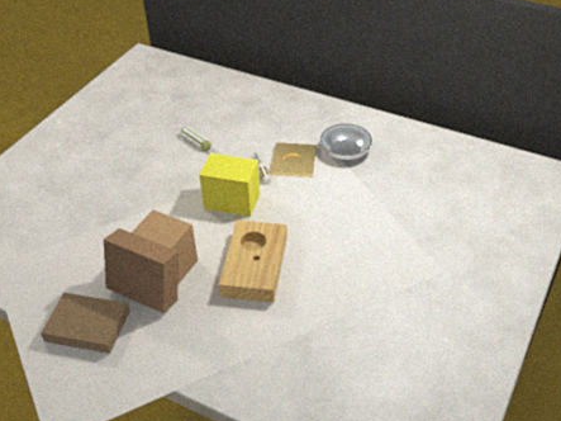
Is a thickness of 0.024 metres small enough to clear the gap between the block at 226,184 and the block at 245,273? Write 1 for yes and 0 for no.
1
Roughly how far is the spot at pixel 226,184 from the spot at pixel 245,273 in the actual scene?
~0.165 metres
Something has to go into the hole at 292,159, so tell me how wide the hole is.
~0.035 metres
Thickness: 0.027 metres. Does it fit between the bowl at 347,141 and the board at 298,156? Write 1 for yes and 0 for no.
0
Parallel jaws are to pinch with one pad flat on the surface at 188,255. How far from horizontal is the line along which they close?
~0°
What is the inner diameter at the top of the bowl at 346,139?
~0.086 metres
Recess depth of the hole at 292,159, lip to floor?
~0.005 metres
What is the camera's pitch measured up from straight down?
~46°
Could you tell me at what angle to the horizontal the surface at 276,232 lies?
~1°
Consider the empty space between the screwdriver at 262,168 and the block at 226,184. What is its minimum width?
~0.025 metres
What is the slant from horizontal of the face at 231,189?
~90°
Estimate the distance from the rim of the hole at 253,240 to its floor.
~0.017 metres
